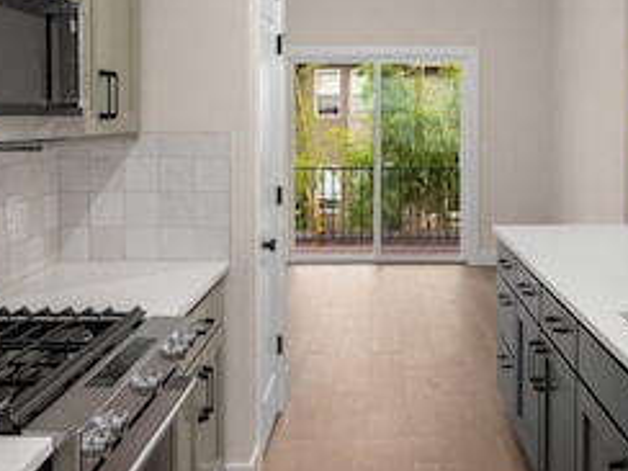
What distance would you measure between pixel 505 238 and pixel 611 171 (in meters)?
2.72

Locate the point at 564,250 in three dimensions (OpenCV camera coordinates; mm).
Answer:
(972, 59, 2989)

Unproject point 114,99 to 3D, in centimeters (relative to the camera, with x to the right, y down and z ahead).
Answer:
(-64, -46, 265)

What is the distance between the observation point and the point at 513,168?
24.4ft

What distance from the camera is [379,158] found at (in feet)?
24.4

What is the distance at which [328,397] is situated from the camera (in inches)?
164

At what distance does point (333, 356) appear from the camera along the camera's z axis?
4824 mm

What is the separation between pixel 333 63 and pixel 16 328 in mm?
5679

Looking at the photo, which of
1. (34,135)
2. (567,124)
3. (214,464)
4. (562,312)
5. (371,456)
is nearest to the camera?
(34,135)

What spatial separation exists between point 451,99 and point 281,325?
409cm

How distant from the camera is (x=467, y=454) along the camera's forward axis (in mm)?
3439

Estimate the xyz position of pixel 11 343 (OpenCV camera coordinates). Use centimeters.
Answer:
(-68, 23, 197)

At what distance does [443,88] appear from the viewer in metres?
7.38

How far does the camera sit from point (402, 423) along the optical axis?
12.5ft

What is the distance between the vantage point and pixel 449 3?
7.23m

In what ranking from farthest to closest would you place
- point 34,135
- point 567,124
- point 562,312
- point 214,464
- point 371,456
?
point 567,124, point 371,456, point 214,464, point 562,312, point 34,135

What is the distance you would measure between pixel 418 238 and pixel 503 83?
5.56 feet

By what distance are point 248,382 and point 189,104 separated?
3.47ft

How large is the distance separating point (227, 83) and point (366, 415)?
180 cm

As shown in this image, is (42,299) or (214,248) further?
(214,248)

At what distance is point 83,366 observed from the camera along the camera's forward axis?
178cm

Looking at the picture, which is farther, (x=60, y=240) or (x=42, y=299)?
(x=60, y=240)

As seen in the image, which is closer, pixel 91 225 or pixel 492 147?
pixel 91 225
